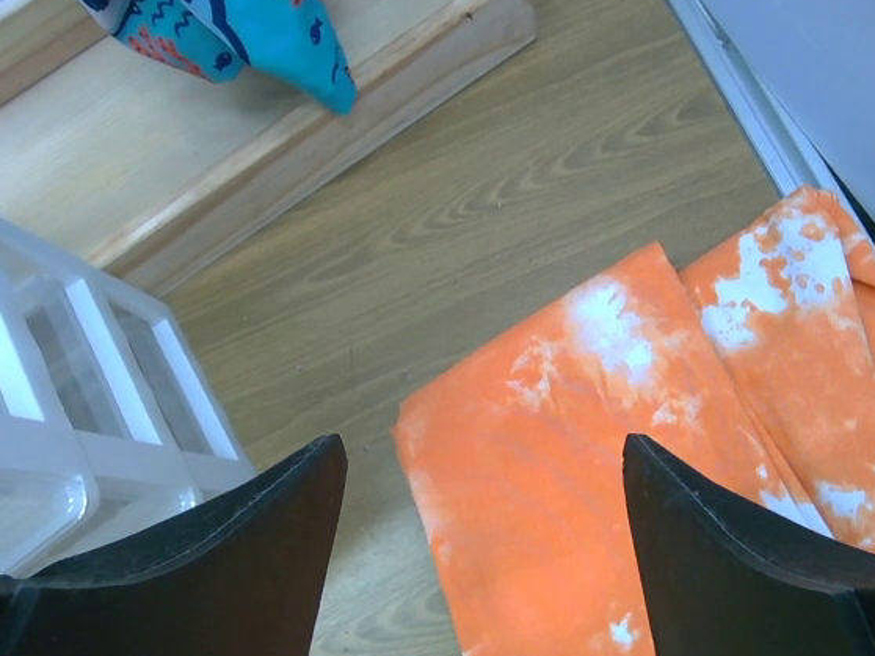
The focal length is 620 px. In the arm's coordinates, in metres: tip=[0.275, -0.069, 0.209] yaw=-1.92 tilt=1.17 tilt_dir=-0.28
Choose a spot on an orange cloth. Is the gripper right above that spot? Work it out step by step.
Orange cloth: at (778, 364)
Going straight down, the gripper lands at: (546, 504)
Error right in the picture ≈ 0.114 m
Error up in the picture ≈ 0.062 m
Picture right, in the arm's axes = (cos(yaw), sin(yaw)) = (cos(-1.92), sin(-1.92)) = (-0.342, -0.940)
Picture up, in the arm's axes = (-sin(yaw), cos(yaw)) = (0.940, -0.342)
Move = error right × picture right + error up × picture up = 0.114 × (-0.342, -0.940) + 0.062 × (0.940, -0.342) = (0.019, -0.128) m
New position = tip + move = (0.275, -0.069) + (0.019, -0.128) = (0.294, -0.197) m
Distance to move = √(0.019² + (-0.128)²) = 0.129 m
Lined up (within 0.02 m)? 0.129 ≥ 0.02, so no
